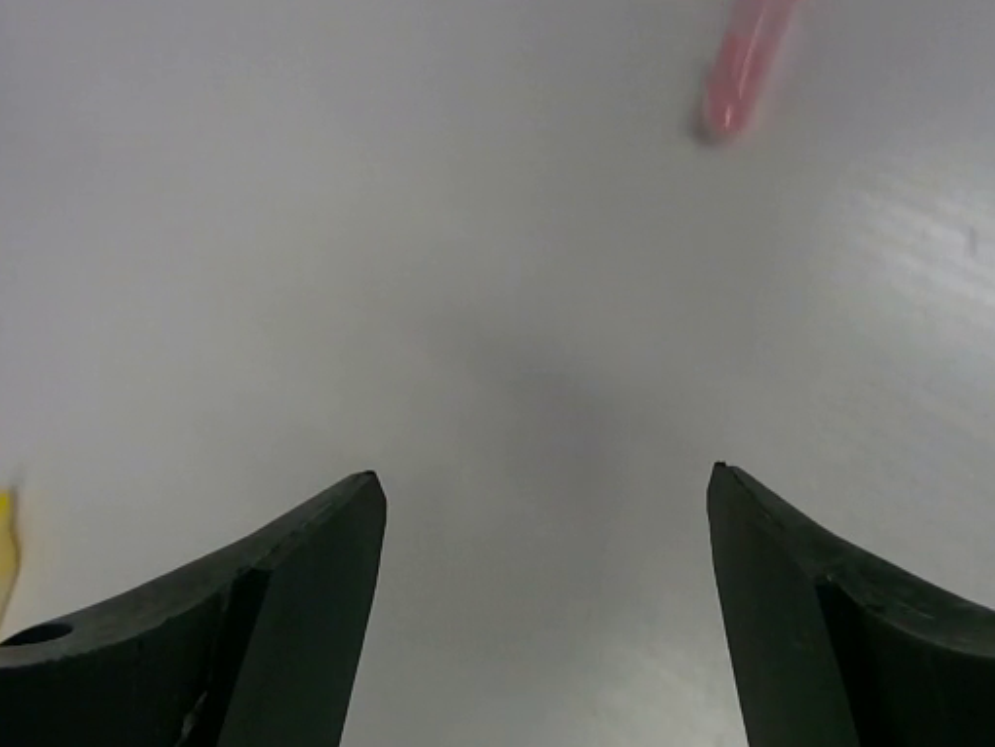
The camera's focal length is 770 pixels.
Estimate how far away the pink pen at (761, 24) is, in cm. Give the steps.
True size ≈ 1.5 cm
Opposite edges: (731, 12), (785, 34)
Size in the image = sqrt((785 - 731)^2 + (34 - 12)^2) = 58 px
Depth = focal length * true size / size in the image = 770 * 1.5 / 58 = 19.9 cm
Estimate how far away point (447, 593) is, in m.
0.231
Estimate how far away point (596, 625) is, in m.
0.221
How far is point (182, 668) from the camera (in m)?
0.074
